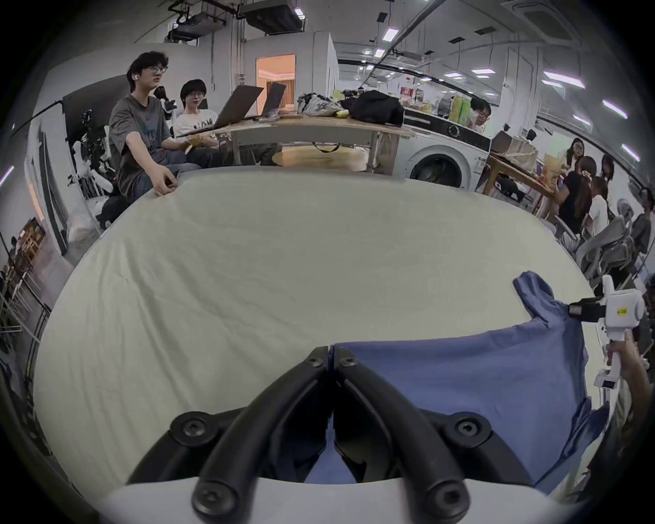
Which is closer: the point at (329, 340), the point at (161, 196)?
Looks like the point at (329, 340).

Is the point at (358, 282) in front of the point at (307, 374), as seen from the camera? Return a boolean.
false

Which has more distance from the camera: the point at (469, 214) or the point at (158, 298)?
Looks like the point at (469, 214).

Depth to the point at (443, 158), please. (in inches)
Depth: 34 inches.

Now find how far the point at (307, 374) is from the point at (469, 214). (in inches)
About 27 inches, straight-line.

